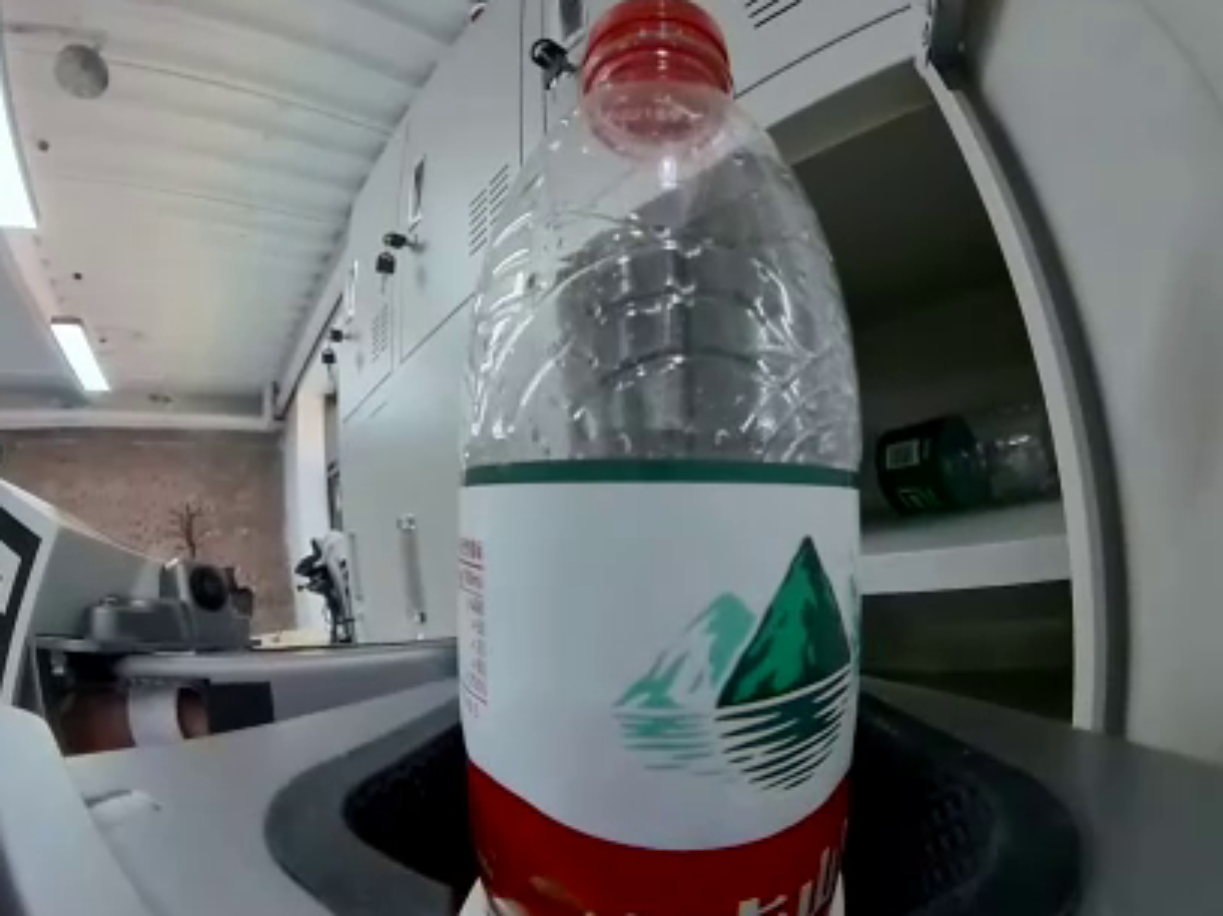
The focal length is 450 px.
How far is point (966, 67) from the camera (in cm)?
13.1
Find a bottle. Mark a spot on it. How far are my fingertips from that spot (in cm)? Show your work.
Where the fingertips would meet: pixel (634, 661), depth ≈ 10.7 cm
Bottle: pixel (665, 412), depth ≈ 5.9 cm
Ahead = object depth - fingertip depth = 5.9 - 10.7 = -4.8 cm
Right of the fingertips ≈ 0.7 cm
Down from the fingertips ≈ -5.8 cm
Distance = √(ahead² + right² + down²) = √((-4.8)² + 0.7² + (-5.8)²) = 7.6 cm
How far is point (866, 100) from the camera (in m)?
0.170
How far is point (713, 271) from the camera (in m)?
0.065
